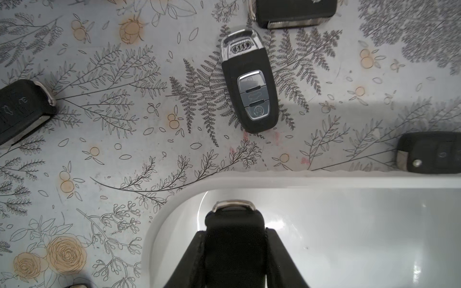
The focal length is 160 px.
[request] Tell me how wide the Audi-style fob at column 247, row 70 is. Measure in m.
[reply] Something like 0.038m.
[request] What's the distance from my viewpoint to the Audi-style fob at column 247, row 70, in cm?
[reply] Around 13.2cm.
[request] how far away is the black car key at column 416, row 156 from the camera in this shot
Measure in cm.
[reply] It's about 13.7cm away.
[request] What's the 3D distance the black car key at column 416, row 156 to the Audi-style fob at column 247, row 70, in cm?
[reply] Somewhere around 15.8cm.
